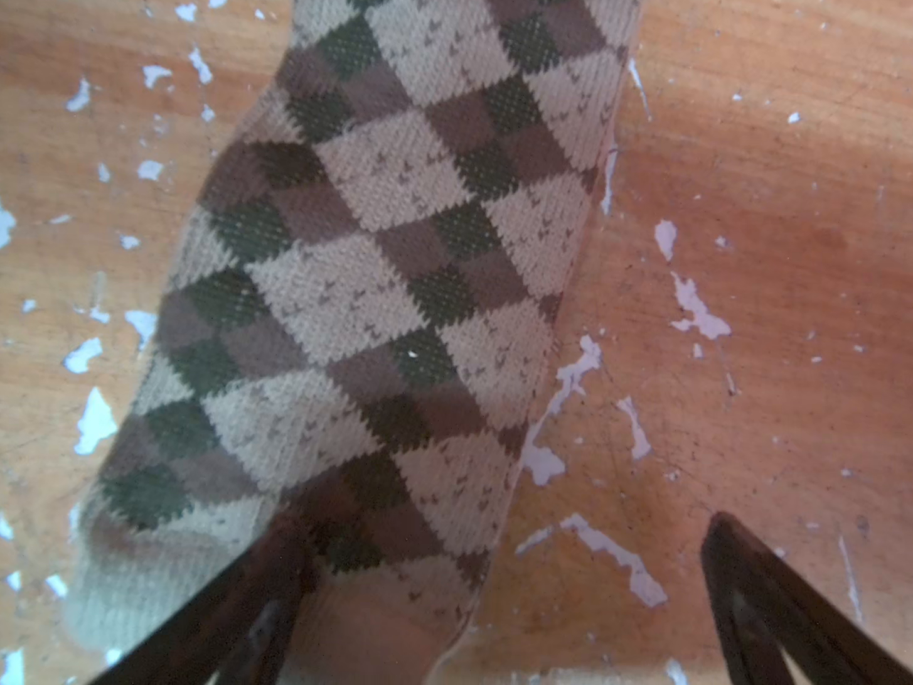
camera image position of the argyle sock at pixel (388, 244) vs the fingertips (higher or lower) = higher
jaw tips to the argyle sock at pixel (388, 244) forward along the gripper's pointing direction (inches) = 1.4
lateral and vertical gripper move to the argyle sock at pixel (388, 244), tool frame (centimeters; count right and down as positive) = (-2.7, -5.2)
